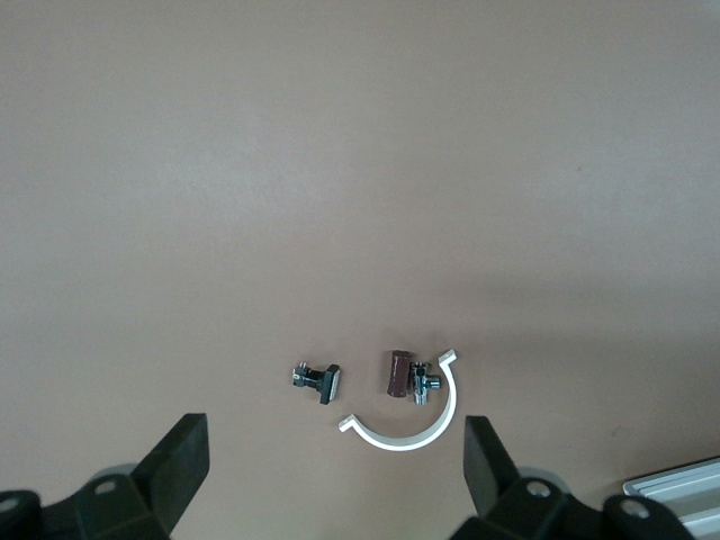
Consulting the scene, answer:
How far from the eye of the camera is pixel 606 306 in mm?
613

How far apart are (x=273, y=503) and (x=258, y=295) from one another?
324mm

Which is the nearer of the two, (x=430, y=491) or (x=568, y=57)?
(x=568, y=57)

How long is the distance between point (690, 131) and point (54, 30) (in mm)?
874

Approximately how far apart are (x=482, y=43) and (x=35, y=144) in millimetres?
636

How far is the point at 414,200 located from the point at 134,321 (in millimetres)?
444

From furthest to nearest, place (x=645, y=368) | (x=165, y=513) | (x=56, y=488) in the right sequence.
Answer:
1. (x=56, y=488)
2. (x=645, y=368)
3. (x=165, y=513)

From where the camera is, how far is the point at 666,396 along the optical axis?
2.053 ft

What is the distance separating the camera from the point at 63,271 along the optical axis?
2.078 ft

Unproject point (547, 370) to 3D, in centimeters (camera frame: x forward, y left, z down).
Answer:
(62.6, -26.5, 13.8)

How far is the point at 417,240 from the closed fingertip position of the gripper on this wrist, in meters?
0.468

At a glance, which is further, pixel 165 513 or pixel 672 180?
pixel 672 180

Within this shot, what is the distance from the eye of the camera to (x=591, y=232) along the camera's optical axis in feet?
1.973

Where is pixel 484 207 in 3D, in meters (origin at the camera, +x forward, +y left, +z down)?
(0.602, -0.167, -0.093)

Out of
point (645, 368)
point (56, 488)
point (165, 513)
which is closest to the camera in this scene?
point (165, 513)

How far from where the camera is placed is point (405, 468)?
25.64 inches

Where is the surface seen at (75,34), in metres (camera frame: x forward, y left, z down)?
(0.593, 0.395, -0.330)

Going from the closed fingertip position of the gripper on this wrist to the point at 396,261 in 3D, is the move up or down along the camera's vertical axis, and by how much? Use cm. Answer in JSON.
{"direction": "up", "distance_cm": 8.1}

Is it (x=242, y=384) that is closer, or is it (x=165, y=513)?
(x=165, y=513)

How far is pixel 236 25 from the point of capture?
584mm

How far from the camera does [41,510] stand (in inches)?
3.97

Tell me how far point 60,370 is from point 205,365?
224 mm

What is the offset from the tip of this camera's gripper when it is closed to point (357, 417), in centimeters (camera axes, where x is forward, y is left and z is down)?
(48.0, -0.1, 15.0)

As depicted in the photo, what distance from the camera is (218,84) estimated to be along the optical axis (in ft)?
1.950

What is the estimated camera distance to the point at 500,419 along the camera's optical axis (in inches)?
25.09

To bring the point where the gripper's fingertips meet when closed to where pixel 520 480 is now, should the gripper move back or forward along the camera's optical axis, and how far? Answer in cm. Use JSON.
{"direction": "back", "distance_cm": 5.2}

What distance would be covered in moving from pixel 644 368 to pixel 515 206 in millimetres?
301
